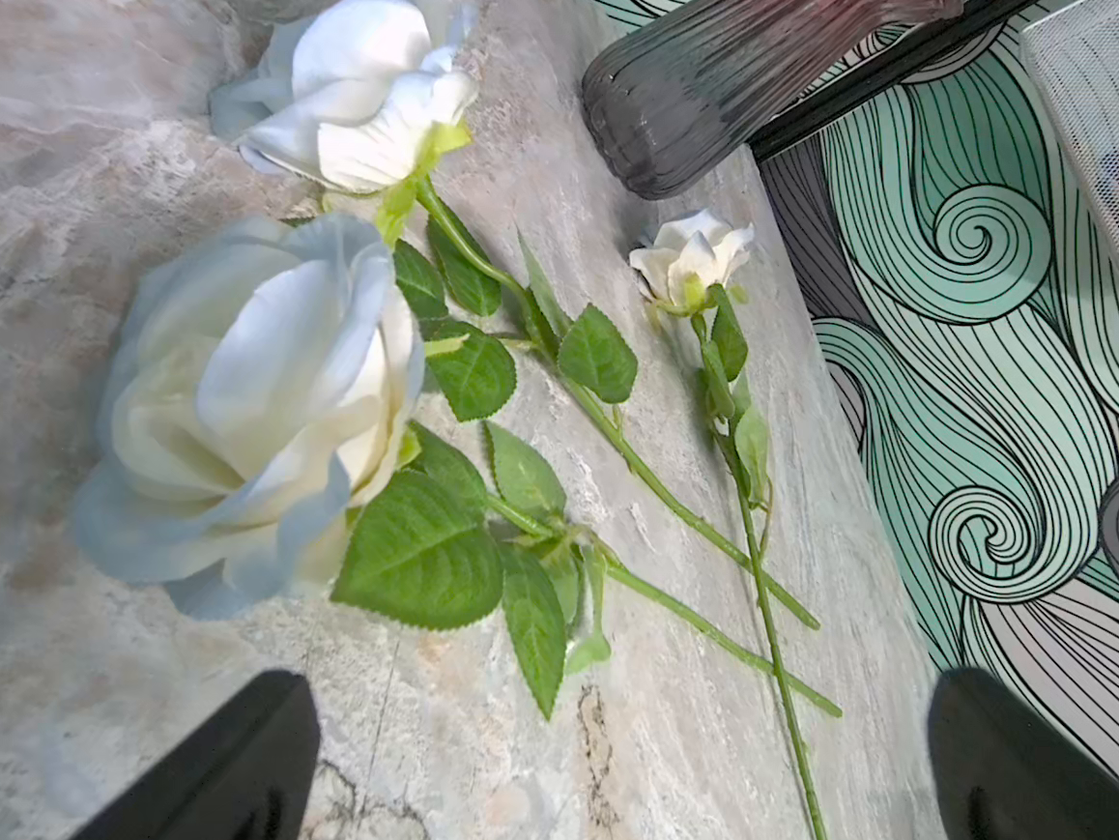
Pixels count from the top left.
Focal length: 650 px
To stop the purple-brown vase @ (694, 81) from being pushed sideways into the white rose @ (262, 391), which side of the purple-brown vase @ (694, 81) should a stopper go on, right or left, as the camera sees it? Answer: Left
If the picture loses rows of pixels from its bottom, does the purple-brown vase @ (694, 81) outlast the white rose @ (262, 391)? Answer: Yes
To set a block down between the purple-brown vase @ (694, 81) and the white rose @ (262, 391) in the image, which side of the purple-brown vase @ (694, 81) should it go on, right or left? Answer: Left
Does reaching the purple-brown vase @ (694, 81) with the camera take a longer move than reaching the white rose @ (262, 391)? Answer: Yes
